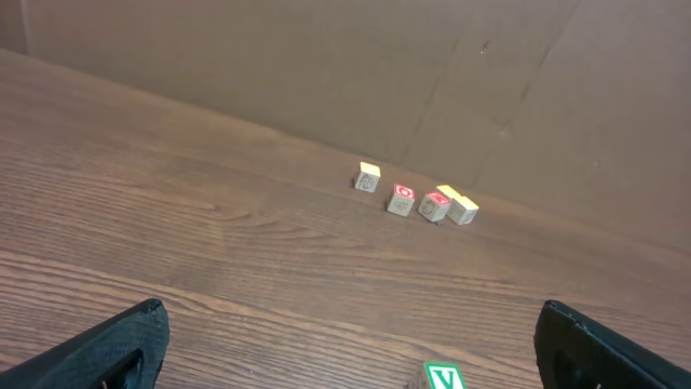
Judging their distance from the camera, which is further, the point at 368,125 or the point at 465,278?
the point at 368,125

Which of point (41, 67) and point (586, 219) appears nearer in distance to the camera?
point (41, 67)

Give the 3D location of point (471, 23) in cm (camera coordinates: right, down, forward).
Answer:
(18.7, -26.0, 52.6)

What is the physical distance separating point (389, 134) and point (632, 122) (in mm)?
421

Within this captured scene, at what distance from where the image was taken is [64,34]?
1.808 ft

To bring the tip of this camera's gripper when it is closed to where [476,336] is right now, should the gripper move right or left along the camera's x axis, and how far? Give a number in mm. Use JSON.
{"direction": "right", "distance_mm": 128}

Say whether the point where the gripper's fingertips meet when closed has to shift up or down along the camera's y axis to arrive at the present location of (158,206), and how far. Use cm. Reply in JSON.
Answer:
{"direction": "up", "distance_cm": 2.2}

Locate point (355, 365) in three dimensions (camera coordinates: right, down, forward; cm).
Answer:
(0.7, 13.4, 27.4)

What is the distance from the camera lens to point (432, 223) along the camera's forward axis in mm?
502

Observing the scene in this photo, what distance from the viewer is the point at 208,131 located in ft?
1.72

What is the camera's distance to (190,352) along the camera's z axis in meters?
0.24

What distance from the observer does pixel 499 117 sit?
59.9cm

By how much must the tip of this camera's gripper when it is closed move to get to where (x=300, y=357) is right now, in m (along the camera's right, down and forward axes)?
(-0.034, 0.089, 0.170)

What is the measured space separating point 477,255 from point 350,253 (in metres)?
0.19

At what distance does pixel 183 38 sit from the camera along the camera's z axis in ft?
1.80

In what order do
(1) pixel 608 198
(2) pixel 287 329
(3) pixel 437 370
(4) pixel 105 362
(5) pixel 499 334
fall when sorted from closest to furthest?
(4) pixel 105 362 < (3) pixel 437 370 < (2) pixel 287 329 < (5) pixel 499 334 < (1) pixel 608 198

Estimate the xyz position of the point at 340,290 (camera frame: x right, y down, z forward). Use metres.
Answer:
(-0.006, 0.091, 0.337)

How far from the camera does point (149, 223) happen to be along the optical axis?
33.0cm

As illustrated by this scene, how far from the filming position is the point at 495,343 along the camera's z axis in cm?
34.3

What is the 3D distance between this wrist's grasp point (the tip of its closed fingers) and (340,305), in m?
0.24

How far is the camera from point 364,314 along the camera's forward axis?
0.32m

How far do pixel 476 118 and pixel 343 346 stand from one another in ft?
1.52

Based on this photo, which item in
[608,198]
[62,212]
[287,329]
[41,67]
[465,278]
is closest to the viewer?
[287,329]

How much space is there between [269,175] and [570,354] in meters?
0.43

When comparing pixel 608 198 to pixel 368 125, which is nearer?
pixel 368 125

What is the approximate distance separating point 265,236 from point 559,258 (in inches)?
17.77

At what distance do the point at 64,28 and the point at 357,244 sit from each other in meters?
0.58
